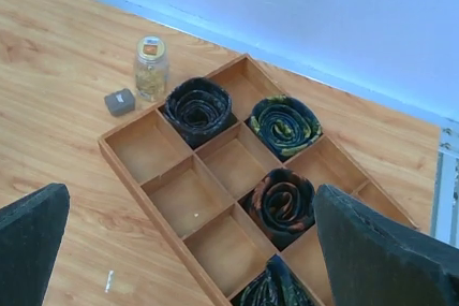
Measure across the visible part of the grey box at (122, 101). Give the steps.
Physical size: about 4.0 cm
Edges: (107, 107), (134, 98)
Size in the image = sqrt((134 - 107)^2 + (107 - 98)^2) = 28 px
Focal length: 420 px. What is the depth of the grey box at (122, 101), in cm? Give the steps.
Distance = focal length * physical size / size in the image = 420 * 4.0 / 28 = 60.0 cm
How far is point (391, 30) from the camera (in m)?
0.608
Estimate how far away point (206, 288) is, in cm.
48.4
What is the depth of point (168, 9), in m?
0.723
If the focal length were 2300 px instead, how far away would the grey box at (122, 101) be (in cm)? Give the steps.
Distance = focal length * physical size / size in the image = 2300 * 4.0 / 28 = 328.6 cm
